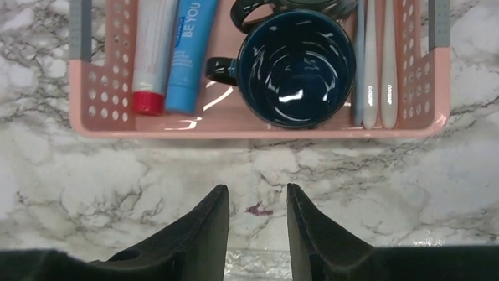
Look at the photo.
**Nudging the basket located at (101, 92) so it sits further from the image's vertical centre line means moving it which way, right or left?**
left

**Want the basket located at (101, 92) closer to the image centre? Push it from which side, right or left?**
left

